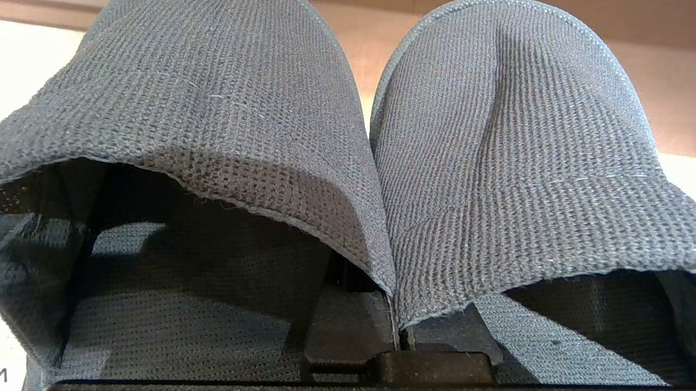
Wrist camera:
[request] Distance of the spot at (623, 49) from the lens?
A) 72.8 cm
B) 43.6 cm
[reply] A) 72.8 cm
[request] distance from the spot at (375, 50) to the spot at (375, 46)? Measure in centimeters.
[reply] 0.8 cm.
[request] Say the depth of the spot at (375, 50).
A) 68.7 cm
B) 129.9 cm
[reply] A) 68.7 cm
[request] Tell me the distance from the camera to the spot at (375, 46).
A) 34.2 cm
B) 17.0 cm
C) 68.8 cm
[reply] C) 68.8 cm
